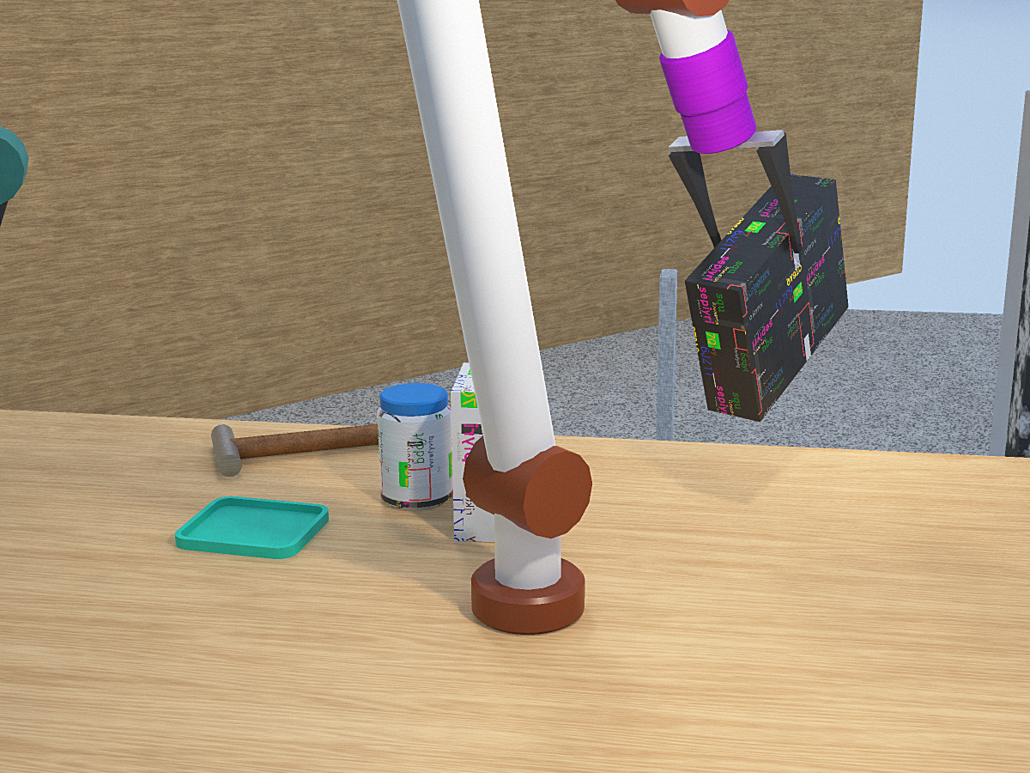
Weighing the jar at (415, 447) against the surface at (418, 75) for camera distance, the nearer is the surface at (418, 75).
From where the picture was taken, the tray at (252, 527) is about 4.7 ft away.
In this image, the depth of the hammer at (285, 443) is roughly 5.4 ft.
From the viewpoint of this photo, the box at (767, 299) is 4.2 ft away.
As far as I can tell, the surface at (485, 461) is 4.0 ft from the camera.
In terms of distance to the camera, between the surface at (365, 48) and the surface at (458, 505) the larger belongs to the surface at (365, 48).
Going straight from the surface at (386, 457) to the hammer at (285, 443) covers 0.7 ft.
